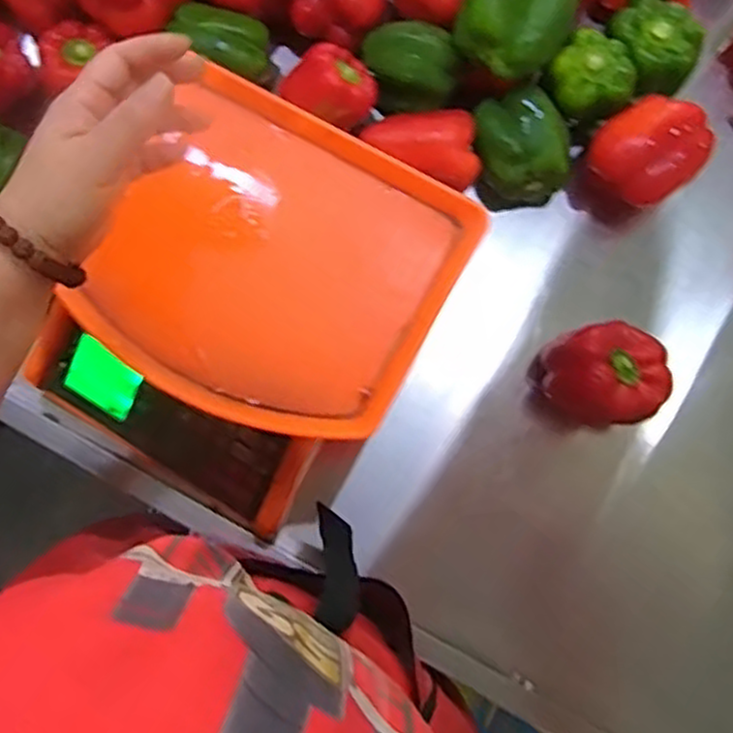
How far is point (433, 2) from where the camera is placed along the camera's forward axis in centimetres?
61.9

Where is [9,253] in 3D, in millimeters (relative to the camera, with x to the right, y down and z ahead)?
(-180, -57, 352)

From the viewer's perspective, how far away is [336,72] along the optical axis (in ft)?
1.909

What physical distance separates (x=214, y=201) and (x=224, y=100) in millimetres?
75

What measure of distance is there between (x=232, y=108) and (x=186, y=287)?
0.135 meters

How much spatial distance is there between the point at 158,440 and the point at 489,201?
1.243ft

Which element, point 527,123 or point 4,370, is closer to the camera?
point 4,370

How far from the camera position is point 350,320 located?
1.709 ft

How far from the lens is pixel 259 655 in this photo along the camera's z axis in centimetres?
27.3

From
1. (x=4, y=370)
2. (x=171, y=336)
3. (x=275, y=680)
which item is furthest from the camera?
(x=171, y=336)

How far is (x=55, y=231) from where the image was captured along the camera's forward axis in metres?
0.361

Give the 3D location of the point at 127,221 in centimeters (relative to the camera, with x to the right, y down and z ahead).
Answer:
(-16.6, -10.2, 49.0)

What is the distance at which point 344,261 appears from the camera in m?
0.530

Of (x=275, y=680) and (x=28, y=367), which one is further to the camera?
(x=28, y=367)

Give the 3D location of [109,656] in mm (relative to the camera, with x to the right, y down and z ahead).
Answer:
(-81, 89, 242)

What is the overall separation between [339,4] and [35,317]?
39.3cm

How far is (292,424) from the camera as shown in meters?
0.502

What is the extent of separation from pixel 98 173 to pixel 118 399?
0.811 feet

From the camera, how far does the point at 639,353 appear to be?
1.900ft

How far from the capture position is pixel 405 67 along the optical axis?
614mm

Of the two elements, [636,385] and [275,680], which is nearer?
[275,680]

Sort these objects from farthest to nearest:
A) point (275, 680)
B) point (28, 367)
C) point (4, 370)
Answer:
point (28, 367)
point (4, 370)
point (275, 680)

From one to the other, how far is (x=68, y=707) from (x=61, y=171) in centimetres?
24.0
